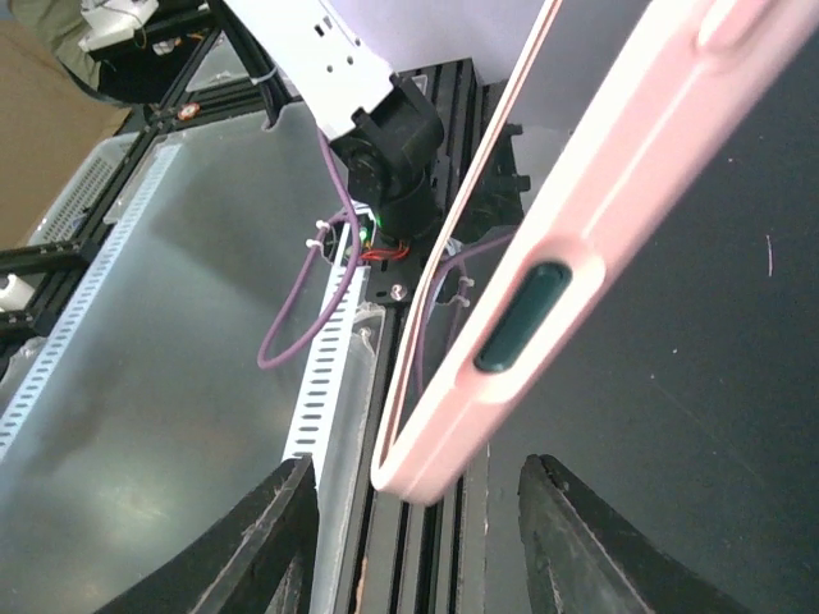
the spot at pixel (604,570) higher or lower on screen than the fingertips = lower
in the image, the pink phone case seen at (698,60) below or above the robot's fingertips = above
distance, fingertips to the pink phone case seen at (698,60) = 7.9 centimetres
